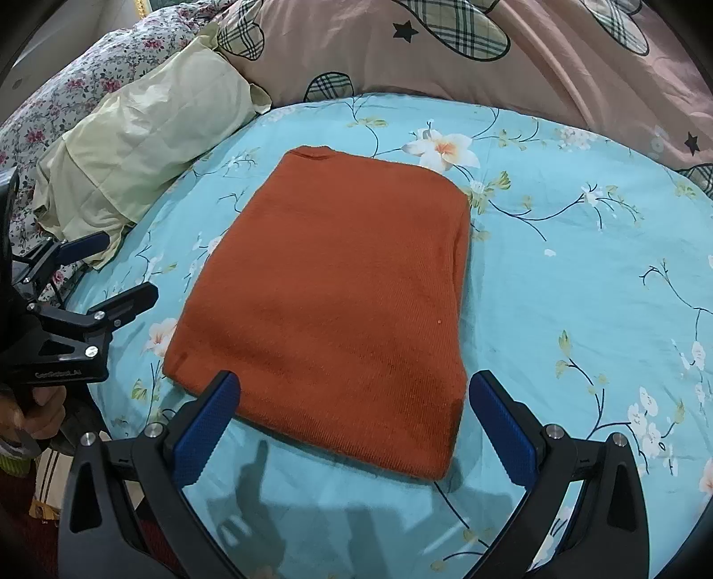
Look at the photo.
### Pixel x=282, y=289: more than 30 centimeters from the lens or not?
no

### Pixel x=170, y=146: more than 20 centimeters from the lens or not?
yes

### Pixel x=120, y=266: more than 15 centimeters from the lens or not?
yes

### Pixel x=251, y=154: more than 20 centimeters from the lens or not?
yes

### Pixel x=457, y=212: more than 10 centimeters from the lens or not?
yes

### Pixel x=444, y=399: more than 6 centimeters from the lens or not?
yes

